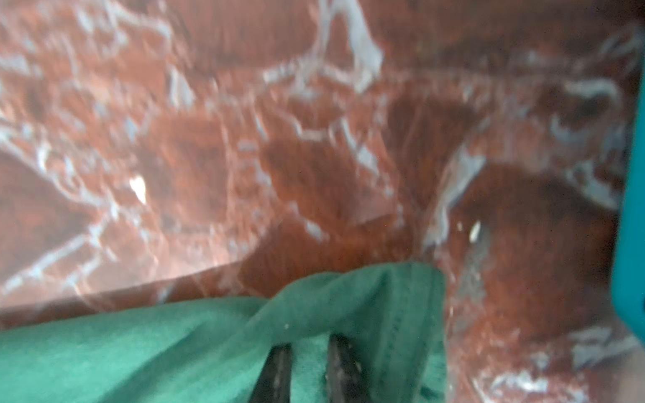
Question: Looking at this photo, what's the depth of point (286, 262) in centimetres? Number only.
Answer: 9.0

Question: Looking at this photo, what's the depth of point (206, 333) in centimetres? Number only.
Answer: 9.1

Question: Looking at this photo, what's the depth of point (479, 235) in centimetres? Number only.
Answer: 9.4

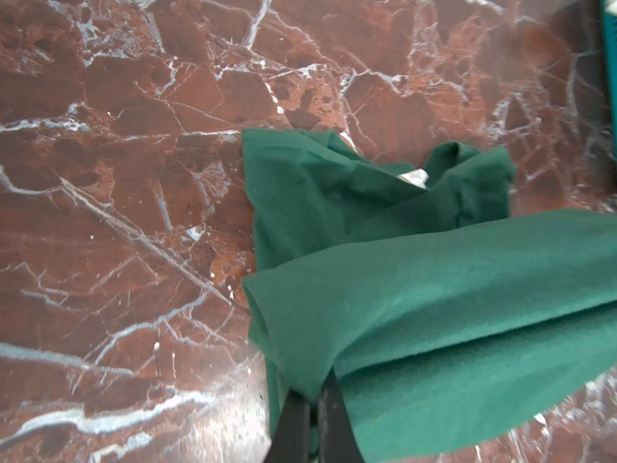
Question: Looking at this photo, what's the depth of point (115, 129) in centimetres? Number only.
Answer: 19.4

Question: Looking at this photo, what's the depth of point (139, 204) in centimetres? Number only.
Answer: 19.4

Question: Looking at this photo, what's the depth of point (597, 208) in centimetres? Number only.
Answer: 32.9

